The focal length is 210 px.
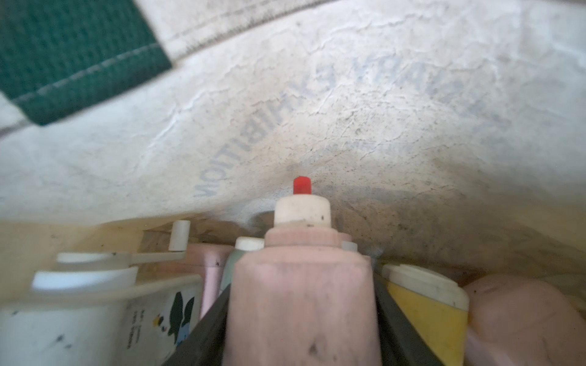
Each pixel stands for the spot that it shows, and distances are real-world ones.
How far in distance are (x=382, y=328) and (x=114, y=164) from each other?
12.1 centimetres

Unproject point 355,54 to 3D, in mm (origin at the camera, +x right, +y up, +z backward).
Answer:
(21, 41, -72)

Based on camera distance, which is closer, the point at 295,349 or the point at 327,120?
the point at 295,349

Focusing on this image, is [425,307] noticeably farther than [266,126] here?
Yes

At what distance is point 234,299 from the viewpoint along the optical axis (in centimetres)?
7.4

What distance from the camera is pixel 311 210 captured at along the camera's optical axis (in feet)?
0.266

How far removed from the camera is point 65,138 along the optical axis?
68 mm

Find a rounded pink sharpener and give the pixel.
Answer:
(523, 316)

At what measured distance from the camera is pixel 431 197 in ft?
0.458

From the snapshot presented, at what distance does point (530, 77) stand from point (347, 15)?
0.204ft

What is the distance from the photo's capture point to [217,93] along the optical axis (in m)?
0.071

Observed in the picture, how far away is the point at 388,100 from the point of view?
3.39 inches

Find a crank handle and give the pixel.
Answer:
(179, 237)

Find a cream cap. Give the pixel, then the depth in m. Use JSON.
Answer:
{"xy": [431, 284], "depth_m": 0.125}

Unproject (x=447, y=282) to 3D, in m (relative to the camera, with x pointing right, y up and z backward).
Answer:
(0.095, -0.059, -0.128)

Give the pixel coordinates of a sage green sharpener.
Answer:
(231, 267)

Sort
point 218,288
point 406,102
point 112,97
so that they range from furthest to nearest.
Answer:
point 218,288 > point 406,102 > point 112,97

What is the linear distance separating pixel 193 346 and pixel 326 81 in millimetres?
96

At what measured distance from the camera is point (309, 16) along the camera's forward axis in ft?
0.202

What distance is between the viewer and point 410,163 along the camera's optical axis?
4.54 inches

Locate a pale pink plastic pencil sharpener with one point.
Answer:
(301,316)
